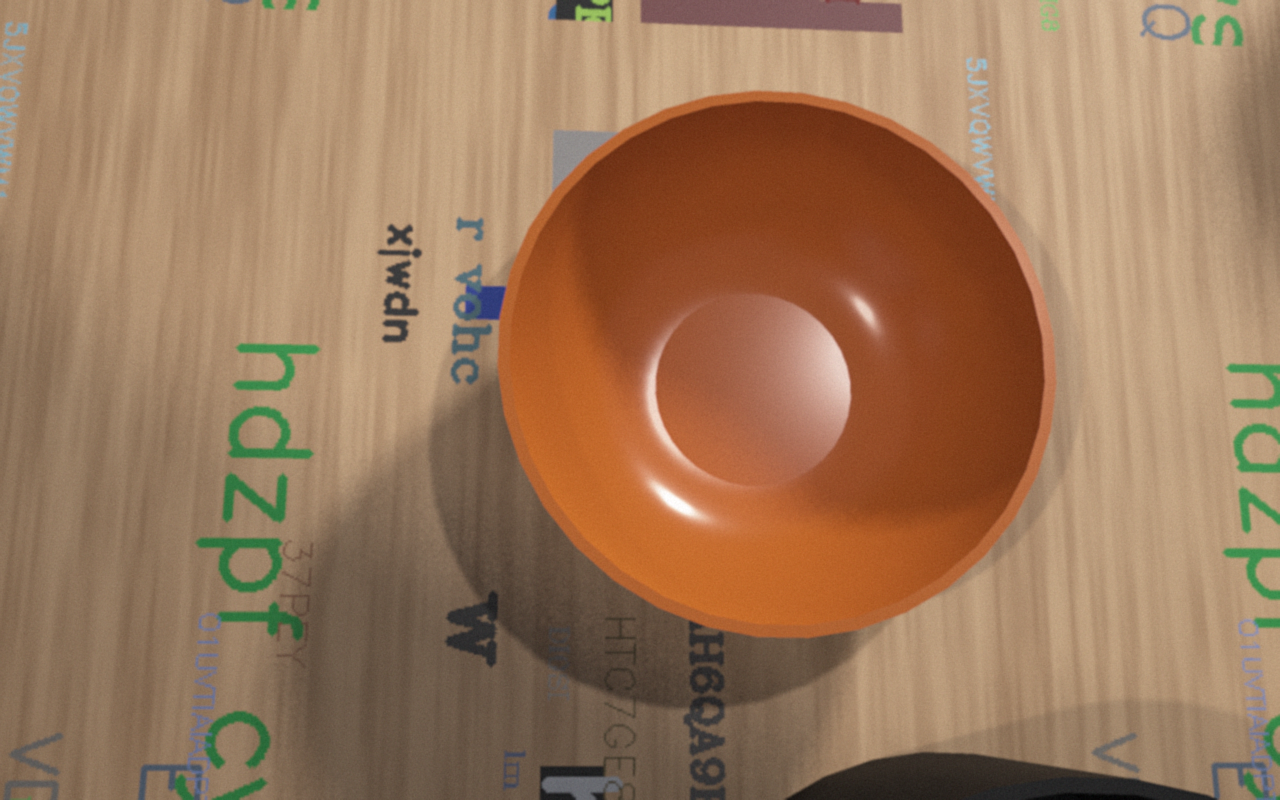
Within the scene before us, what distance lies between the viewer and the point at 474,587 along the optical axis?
1.084 ft

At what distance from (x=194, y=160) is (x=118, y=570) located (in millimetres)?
121

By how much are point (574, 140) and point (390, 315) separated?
0.252 ft

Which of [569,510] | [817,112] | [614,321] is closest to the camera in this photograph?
[569,510]

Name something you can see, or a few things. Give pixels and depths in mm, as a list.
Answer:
- bowl (776, 364): 346 mm

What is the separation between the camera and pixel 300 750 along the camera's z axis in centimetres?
31.8

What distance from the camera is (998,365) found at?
32.1 centimetres

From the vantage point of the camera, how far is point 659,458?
337 mm

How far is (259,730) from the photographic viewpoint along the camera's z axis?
31.9cm

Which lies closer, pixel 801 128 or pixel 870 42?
pixel 801 128

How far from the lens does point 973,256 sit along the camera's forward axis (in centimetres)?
32.4

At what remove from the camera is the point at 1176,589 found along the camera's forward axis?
0.34 metres

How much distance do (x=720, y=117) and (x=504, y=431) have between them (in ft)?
0.35

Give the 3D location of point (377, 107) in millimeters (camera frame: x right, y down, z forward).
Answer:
(-79, -88, 358)

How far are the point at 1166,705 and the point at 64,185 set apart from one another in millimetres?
350

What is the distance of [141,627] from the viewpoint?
32.2 centimetres

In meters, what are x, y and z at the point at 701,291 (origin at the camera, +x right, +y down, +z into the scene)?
(0.018, -0.032, 0.348)

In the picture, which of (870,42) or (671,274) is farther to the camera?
(870,42)
